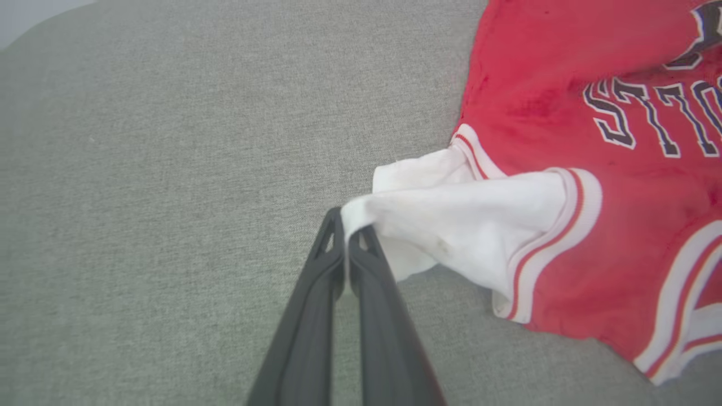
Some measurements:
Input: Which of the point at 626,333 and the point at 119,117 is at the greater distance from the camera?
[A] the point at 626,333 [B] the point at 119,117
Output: B
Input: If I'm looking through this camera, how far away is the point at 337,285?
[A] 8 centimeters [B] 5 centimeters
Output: A
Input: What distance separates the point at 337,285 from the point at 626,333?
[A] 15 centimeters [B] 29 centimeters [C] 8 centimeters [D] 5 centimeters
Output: A
